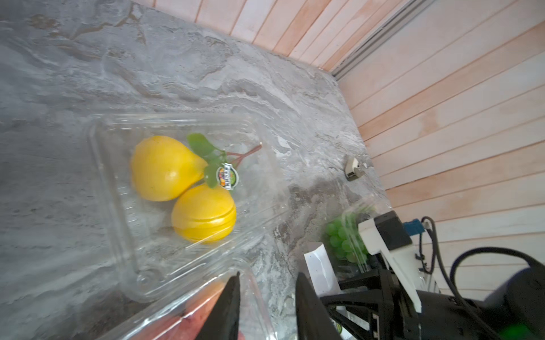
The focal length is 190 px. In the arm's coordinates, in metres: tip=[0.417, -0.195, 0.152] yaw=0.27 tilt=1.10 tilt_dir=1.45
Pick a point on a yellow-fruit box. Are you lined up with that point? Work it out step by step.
Yellow-fruit box: at (148, 235)
Where the gripper would land if lowered straight down: (185, 283)
Offset right in the picture ≈ -0.043 m
Offset up in the picture ≈ 0.038 m
Picture right, in the arm's axes = (cos(yaw), sin(yaw)) = (cos(0.27), sin(0.27)) = (0.964, 0.267)
Picture up, in the arm's axes = (-sin(yaw), cos(yaw)) = (-0.267, 0.964)
Move = offset right × picture right + offset up × picture up = -0.043 × (0.964, 0.267) + 0.038 × (-0.267, 0.964) = (-0.052, 0.025) m
New position = tip + move = (0.417, -0.195) + (-0.052, 0.025) = (0.365, -0.170) m
Length of the move = √((-0.052)² + 0.025²) = 0.058 m
Lined up (within 0.02 m)? 0.058 ≥ 0.02, so no
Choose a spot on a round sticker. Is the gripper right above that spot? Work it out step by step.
Round sticker: at (227, 176)
Where the gripper would land if lowered straight down: (185, 283)
Offset right in the picture ≈ 0.000 m
Offset up in the picture ≈ 0.081 m
Picture right, in the arm's axes = (cos(yaw), sin(yaw)) = (cos(0.27), sin(0.27)) = (0.964, 0.267)
Picture up, in the arm's axes = (-sin(yaw), cos(yaw)) = (-0.267, 0.964)
Move = offset right × picture right + offset up × picture up = 0.000 × (0.964, 0.267) + 0.081 × (-0.267, 0.964) = (-0.022, 0.078) m
New position = tip + move = (0.417, -0.195) + (-0.022, 0.078) = (0.395, -0.117) m
Length of the move = √((-0.022)² + 0.078²) = 0.081 m
Lined up (within 0.02 m)? 0.081 ≥ 0.02, so no
